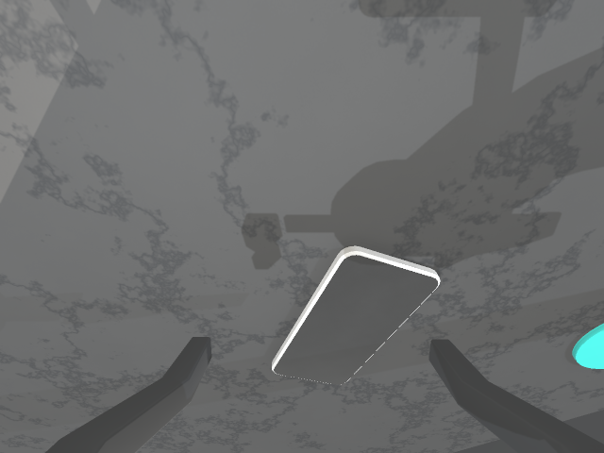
From the viewpoint of this photo, the phone at (353, 314) is 21.4 centimeters away.
In terms of distance to the camera, between the spot at (91, 239) and the spot at (135, 125) the larger belongs to the spot at (91, 239).
Between the spot at (541, 372) and the spot at (245, 264), the one more in the foreground is the spot at (245, 264).
For the spot at (157, 75) versus the spot at (398, 292), the deeper object is the spot at (398, 292).
Looking through the camera, the spot at (242, 272) is about 19.7 centimeters away.
The 3D distance between the phone at (353, 314) and the spot at (135, 125) comes to 18.2 centimeters.
